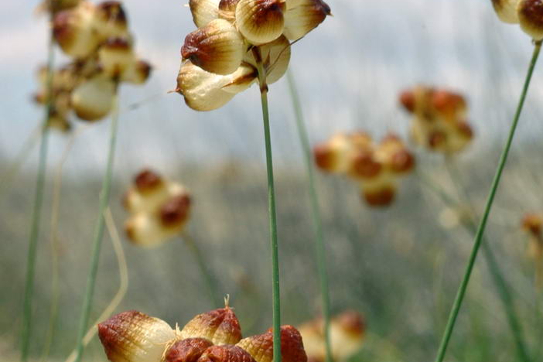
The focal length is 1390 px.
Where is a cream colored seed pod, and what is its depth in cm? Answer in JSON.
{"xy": [211, 86], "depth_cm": 23.2}
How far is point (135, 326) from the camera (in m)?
0.233
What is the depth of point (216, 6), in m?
0.233
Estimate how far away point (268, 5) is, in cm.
22.1
